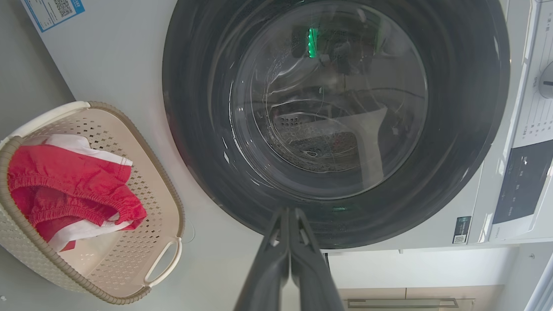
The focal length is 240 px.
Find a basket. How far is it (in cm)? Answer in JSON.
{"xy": [104, 269], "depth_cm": 40.1}
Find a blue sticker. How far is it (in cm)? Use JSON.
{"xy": [53, 10], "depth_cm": 32.7}
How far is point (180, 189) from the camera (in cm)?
47.1
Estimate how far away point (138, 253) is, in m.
0.427
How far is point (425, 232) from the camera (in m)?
0.404
